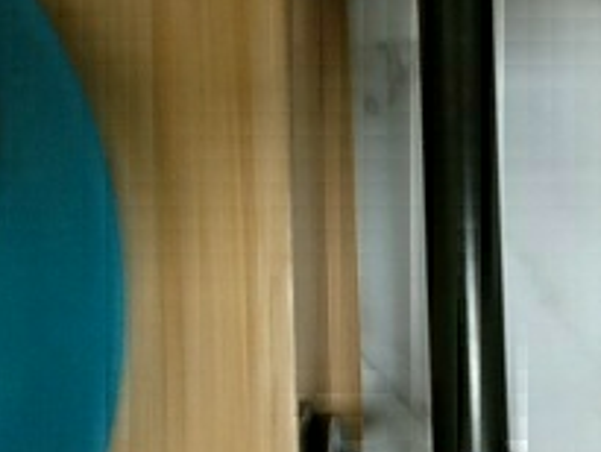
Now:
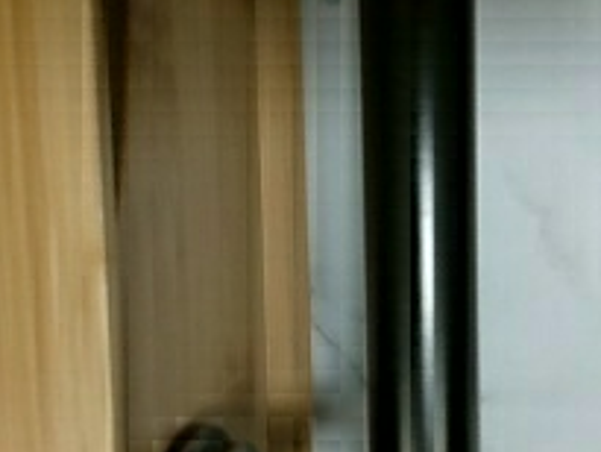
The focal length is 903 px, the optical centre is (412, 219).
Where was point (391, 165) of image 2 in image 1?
[444, 211]
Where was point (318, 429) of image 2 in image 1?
[366, 434]
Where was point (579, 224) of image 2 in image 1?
[561, 272]
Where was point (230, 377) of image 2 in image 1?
[319, 374]
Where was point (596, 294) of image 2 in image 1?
[576, 324]
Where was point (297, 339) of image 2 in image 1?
[354, 361]
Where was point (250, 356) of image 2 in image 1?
[327, 366]
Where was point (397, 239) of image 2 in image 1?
[449, 259]
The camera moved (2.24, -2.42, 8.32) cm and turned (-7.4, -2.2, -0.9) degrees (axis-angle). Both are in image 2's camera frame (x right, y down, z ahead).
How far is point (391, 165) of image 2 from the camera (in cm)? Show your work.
In image 1: (444, 211)
Lens distortion: small
Corrected for the turn = (444, 211) rotated by (7.4, 2.2, 0.9) degrees = (480, 94)
Parallax in x = 480 - 391 = 89 px
Pixels from centre = 480 - 412 = 68 px
Depth = (focal length * move right - pixels from centre * move ahead) / parallax = (903 * 2.24 - 68 * 8.32) / 89 = (2022.72 - 565.76) / 89 = 1456.96 / 89 = 16.4 cm
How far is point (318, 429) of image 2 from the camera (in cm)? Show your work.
In image 1: (366, 434)
Lens distortion: small
Corrected for the turn = (366, 434) rotated by (7.4, 2.2, 0.9) degrees = (399, 313)
Parallax in y = 313 - 429 = -116 px
Pixels from centre = 313 - 219 = 94 px
Depth = (focal length * move down - pixels from centre * move ahead) / parallax = (903 * (-2.42) - 94 * 8.32) / (-116) = (-2185.26 - 782.08) / (-116) = -2967.34 / (-116) = 25.6 cm
